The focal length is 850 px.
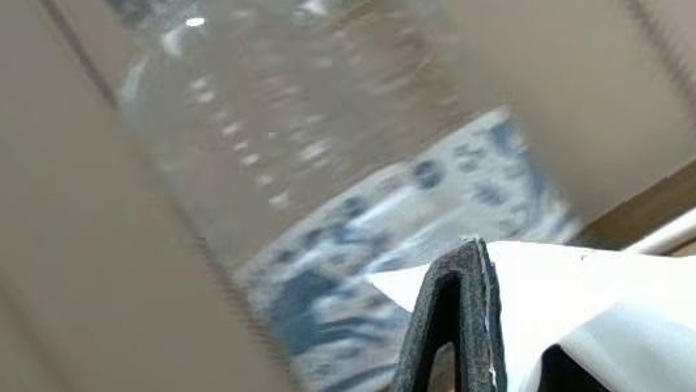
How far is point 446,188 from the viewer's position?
0.301 m

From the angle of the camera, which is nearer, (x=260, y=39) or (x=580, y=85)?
(x=260, y=39)

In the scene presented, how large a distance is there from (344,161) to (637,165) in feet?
0.580

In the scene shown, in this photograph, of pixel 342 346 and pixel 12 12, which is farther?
pixel 12 12

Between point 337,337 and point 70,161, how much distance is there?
27.3cm

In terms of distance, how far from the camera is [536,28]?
15.66 inches

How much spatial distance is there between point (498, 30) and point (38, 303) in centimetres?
29.6

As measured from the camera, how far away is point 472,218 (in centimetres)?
30.1

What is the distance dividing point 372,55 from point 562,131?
0.125 meters

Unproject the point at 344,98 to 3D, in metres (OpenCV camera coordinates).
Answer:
(0.000, -0.031, 0.286)

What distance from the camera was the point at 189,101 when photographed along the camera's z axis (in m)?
0.272

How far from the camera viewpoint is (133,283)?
0.476 meters

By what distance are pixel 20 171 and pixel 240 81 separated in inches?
10.33

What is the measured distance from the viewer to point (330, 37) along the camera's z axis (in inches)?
12.20

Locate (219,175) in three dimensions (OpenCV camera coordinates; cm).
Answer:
(-3.8, -0.6, 26.9)

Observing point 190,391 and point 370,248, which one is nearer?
point 370,248

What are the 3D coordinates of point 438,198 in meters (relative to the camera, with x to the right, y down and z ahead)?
(0.032, 0.001, 0.298)

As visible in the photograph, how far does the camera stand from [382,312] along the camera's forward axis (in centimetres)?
25.0

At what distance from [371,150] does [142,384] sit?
26.4 cm

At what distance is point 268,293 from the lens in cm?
26.5

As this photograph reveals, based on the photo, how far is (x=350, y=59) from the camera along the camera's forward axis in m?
0.309
